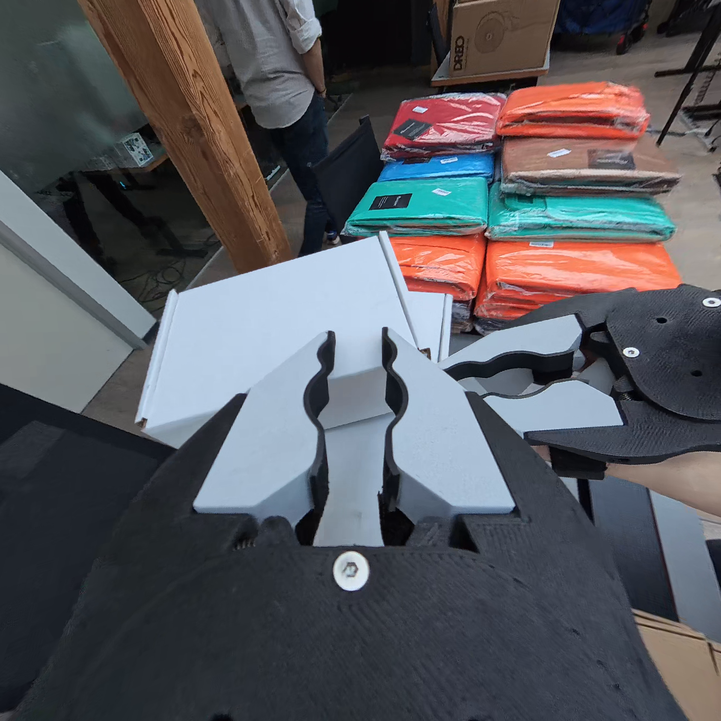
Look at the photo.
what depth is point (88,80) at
It's roughly 164.2 cm from the lens.
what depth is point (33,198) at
It's roughly 152.6 cm from the lens.
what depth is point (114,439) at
It's roughly 65.6 cm from the lens.
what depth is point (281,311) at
It's roughly 18.1 cm from the lens.
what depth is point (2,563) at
It's roughly 51.1 cm from the lens.
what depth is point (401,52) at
It's roughly 485.8 cm from the lens.
